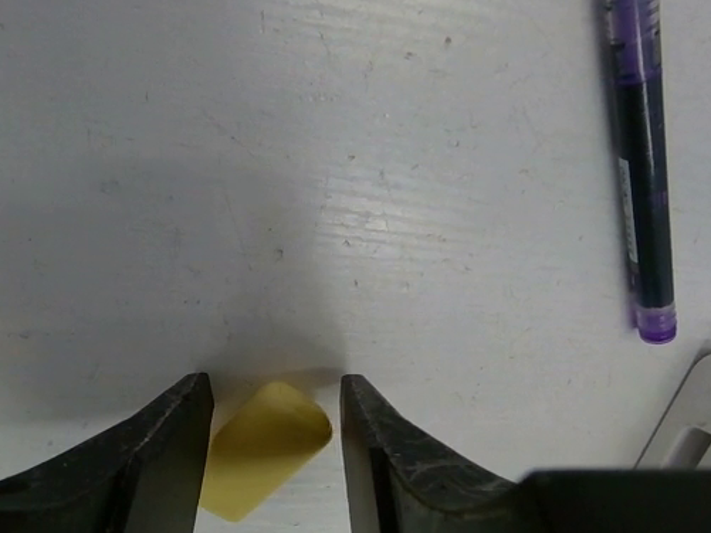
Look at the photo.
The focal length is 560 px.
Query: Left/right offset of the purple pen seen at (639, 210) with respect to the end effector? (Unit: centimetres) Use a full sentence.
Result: The lateral move that lines the hand up with the purple pen seen at (639, 210) is 9.1 centimetres right.
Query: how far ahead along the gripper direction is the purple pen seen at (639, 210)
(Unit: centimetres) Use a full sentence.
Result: The gripper's remaining advance to be level with the purple pen seen at (639, 210) is 2.7 centimetres.
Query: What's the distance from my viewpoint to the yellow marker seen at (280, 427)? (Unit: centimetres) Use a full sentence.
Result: The yellow marker seen at (280, 427) appears at a camera distance of 14.6 centimetres.
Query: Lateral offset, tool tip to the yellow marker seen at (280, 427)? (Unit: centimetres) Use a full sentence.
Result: In the left-right direction, the yellow marker seen at (280, 427) is displaced from the claw by 0.2 centimetres right.
